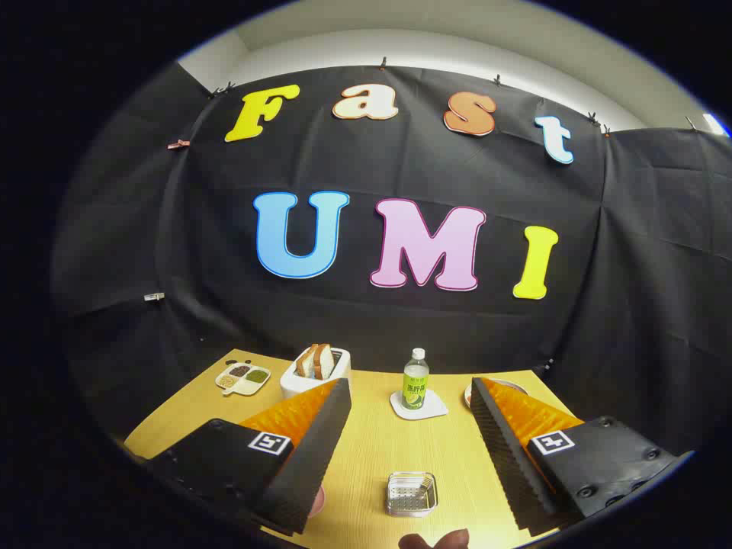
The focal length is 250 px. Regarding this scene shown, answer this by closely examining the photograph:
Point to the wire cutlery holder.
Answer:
(412, 493)

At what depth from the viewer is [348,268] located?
798 mm

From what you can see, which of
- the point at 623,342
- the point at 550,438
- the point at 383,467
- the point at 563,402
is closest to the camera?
the point at 550,438

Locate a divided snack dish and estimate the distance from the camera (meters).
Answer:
[243, 377], 0.687 meters

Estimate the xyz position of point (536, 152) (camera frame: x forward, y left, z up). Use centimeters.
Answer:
(65.2, -58.8, 53.7)

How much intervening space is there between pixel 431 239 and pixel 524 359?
0.669 m

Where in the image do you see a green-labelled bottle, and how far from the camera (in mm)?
(415, 379), 546 mm

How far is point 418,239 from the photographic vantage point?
75.6 cm

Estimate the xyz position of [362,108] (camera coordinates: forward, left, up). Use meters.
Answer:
(0.692, 0.051, 0.663)

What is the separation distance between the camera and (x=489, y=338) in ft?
2.603

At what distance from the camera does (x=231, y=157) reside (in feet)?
2.527

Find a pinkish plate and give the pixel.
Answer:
[318, 500]

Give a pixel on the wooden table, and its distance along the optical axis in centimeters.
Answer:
(371,450), 42.2 centimeters

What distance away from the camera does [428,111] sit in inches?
26.42

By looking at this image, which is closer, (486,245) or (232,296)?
(486,245)

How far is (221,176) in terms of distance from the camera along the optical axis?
788 millimetres

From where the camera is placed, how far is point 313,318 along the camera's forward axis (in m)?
0.846

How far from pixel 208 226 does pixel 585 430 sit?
3.593 ft

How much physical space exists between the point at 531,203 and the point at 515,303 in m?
0.417

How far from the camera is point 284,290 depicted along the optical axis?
0.838 metres

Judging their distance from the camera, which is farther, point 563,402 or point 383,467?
point 563,402

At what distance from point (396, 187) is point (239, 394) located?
871mm
